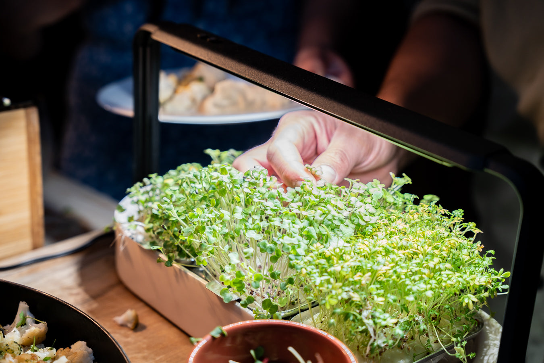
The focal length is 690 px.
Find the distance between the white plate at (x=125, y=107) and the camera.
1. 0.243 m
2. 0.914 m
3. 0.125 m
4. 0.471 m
2
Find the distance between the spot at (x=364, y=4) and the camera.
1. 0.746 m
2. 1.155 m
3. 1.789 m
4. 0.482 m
2
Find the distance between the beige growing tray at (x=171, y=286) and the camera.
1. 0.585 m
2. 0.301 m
1
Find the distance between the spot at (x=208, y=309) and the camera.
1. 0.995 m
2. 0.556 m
2
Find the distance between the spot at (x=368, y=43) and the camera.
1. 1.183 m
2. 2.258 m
1
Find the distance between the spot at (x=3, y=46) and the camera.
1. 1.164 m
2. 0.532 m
1
